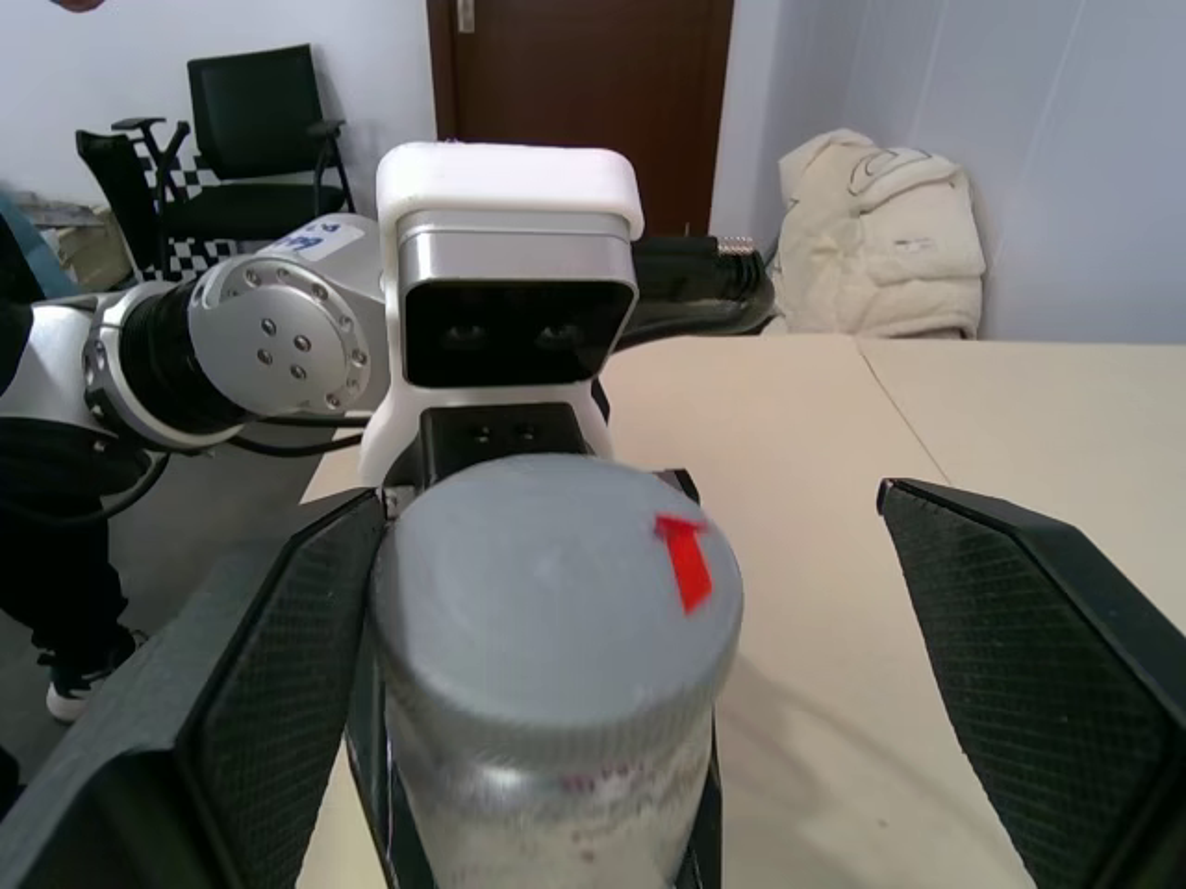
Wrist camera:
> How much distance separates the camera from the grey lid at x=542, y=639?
Around 0.080 metres
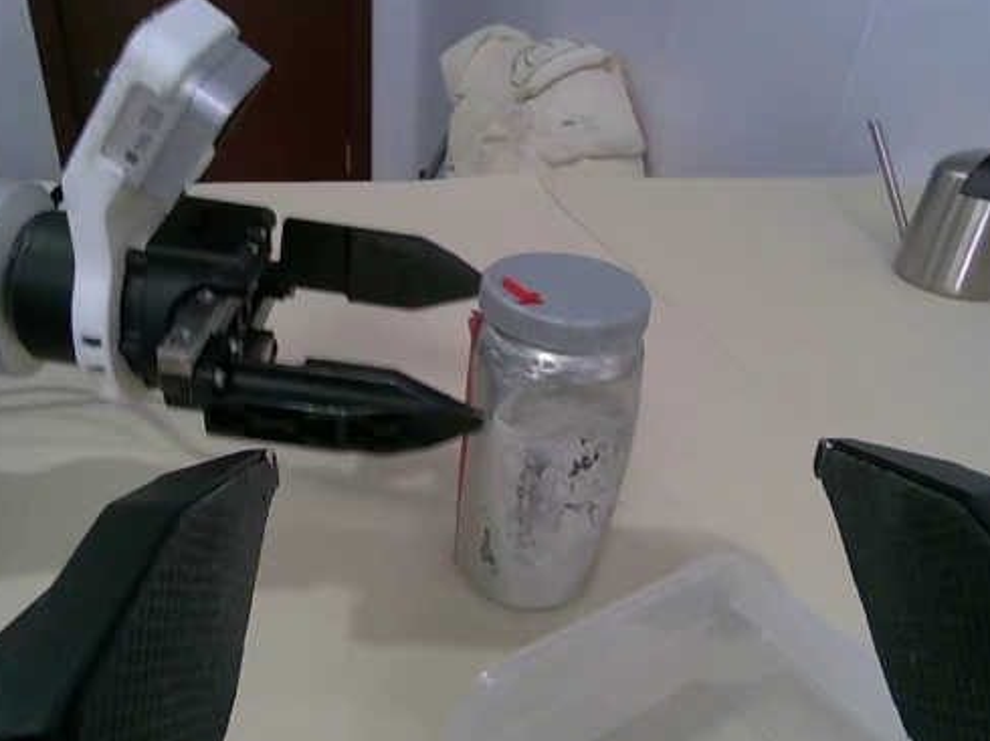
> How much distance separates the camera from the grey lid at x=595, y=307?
Around 0.227 metres
